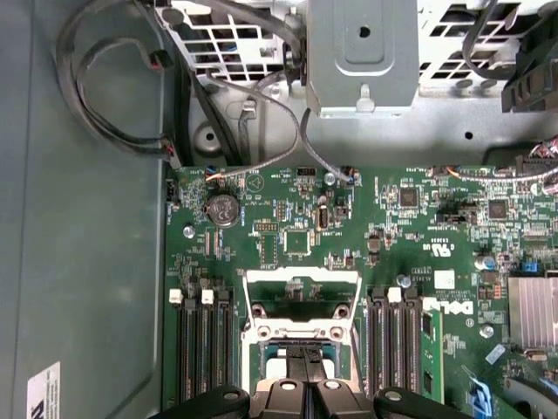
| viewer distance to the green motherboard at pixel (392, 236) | 22.8 cm |
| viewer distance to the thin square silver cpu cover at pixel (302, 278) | 22.8 cm |
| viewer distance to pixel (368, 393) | 21.9 cm |
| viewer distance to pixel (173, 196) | 22.7 cm |
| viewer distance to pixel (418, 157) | 24.5 cm |
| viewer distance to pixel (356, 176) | 23.1 cm |
